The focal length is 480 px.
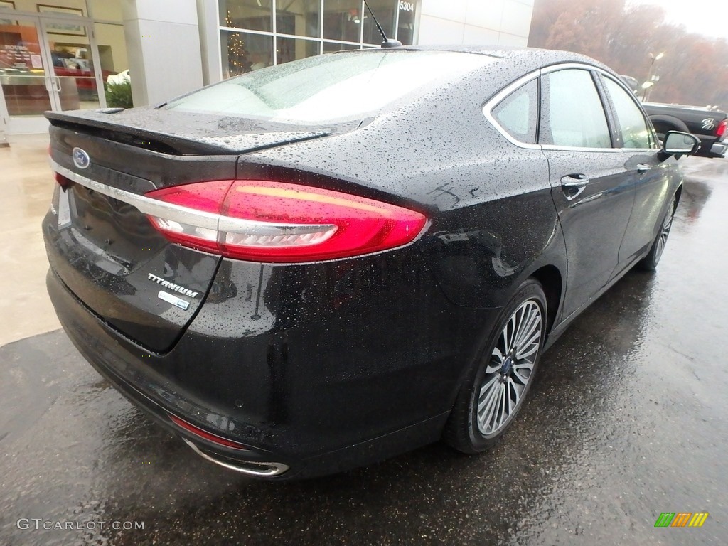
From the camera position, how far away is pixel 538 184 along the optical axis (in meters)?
1.88

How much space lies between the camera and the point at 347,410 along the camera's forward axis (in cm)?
141

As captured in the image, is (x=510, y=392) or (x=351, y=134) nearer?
(x=351, y=134)

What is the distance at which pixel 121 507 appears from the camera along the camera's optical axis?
1.76 metres

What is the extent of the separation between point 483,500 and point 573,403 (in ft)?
2.96

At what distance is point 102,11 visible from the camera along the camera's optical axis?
460 inches

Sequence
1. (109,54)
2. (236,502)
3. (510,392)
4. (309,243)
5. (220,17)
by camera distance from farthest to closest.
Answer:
(109,54)
(220,17)
(510,392)
(236,502)
(309,243)

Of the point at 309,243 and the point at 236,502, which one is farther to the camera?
the point at 236,502

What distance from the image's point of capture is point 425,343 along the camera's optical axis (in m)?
1.50

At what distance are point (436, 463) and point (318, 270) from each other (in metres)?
1.20

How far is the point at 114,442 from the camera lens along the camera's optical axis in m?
2.06

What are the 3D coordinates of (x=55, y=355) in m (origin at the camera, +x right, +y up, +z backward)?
(-1.70, -0.46, -2.64)

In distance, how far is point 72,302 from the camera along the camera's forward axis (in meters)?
1.74

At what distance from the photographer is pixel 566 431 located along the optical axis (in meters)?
2.26

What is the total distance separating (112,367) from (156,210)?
605mm

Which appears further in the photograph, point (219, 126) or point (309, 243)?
point (219, 126)

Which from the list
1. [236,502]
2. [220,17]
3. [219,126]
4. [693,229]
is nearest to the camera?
[219,126]

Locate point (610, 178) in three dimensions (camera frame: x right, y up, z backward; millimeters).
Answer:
(1271, 490, -2475)

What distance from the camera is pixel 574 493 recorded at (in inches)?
75.5

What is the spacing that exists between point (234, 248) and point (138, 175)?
42 cm

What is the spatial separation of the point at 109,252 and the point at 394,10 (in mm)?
13059

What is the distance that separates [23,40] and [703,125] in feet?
50.5

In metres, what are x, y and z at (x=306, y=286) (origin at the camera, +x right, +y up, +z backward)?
(-0.15, -0.03, -1.24)
